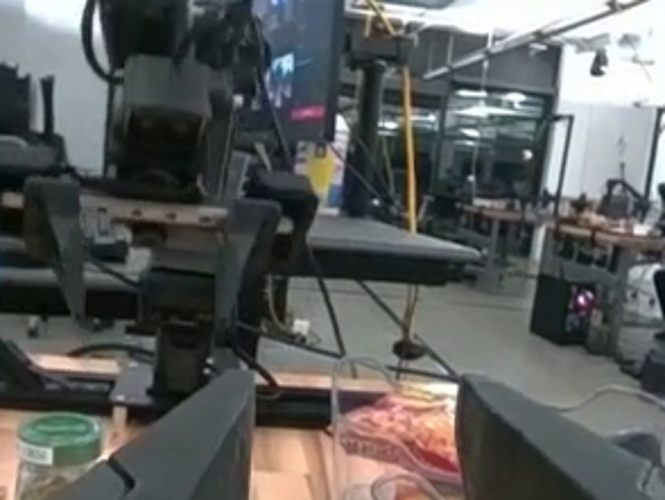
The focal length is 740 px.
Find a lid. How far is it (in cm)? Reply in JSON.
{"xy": [62, 442], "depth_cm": 36.6}
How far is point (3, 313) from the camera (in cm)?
92.9
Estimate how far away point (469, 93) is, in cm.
498.8
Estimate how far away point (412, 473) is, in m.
0.45
